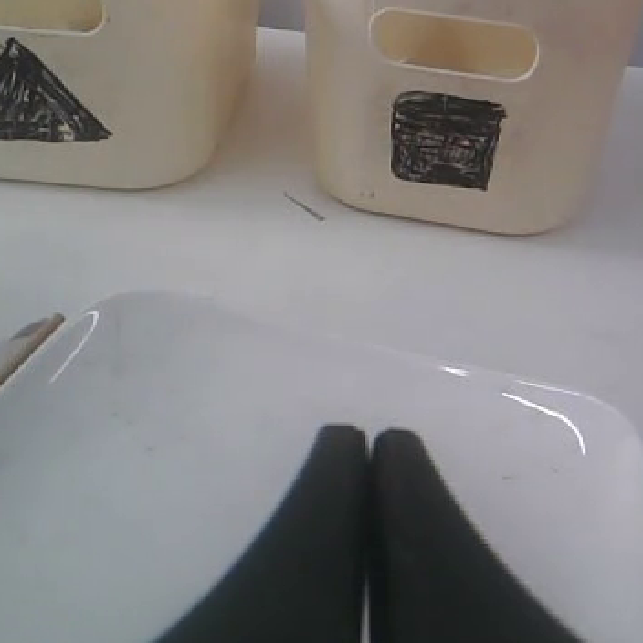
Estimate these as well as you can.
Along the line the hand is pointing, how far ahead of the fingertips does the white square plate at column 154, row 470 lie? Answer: Approximately 21.0 cm
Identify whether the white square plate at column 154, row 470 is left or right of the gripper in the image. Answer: Left
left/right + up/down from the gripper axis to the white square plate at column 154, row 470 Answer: Left: 8.4 cm; down: 13.9 cm
